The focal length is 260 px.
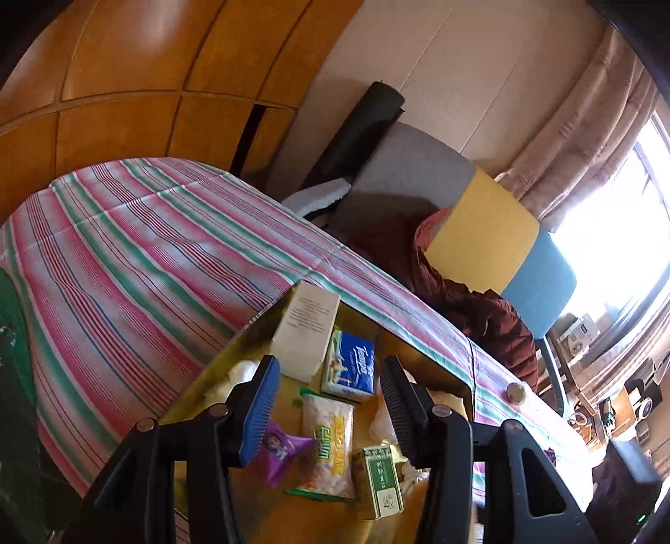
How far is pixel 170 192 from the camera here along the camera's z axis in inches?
15.60

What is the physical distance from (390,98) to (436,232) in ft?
2.040

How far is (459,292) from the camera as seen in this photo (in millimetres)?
832

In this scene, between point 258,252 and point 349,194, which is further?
point 349,194

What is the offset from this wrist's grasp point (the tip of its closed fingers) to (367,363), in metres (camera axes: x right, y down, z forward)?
(0.042, 0.044, 0.144)

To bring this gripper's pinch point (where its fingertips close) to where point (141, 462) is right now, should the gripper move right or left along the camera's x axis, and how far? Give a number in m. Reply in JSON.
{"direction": "left", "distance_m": 0.053}

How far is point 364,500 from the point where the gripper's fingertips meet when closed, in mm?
150

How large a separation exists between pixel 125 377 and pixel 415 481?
0.945 ft

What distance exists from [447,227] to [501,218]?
245mm

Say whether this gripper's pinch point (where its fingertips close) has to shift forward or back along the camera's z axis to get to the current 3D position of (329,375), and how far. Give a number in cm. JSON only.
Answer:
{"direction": "forward", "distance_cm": 11.6}

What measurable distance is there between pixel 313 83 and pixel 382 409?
1409 millimetres

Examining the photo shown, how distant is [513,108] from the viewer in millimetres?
735

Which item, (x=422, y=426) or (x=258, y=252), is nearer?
(x=422, y=426)

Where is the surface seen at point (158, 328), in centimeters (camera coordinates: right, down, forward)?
(-17.8, 3.8, 22.5)

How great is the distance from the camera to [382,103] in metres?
0.860

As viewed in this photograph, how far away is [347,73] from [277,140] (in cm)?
50.3

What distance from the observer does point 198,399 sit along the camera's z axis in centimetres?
18.7

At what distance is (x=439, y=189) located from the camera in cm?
86.1

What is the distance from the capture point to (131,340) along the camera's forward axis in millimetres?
198

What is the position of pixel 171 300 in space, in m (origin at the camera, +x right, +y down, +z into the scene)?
(-0.181, 0.009, 0.255)

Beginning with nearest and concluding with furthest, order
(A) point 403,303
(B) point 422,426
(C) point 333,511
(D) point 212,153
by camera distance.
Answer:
(B) point 422,426 < (C) point 333,511 < (A) point 403,303 < (D) point 212,153

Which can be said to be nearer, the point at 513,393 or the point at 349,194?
the point at 513,393

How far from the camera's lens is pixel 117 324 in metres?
0.199

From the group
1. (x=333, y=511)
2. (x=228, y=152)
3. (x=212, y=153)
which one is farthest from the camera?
(x=228, y=152)

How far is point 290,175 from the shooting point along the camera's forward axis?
127.4cm

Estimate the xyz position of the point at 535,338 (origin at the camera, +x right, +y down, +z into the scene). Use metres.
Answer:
(0.976, 0.220, 0.912)

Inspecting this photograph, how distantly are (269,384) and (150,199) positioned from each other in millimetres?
438
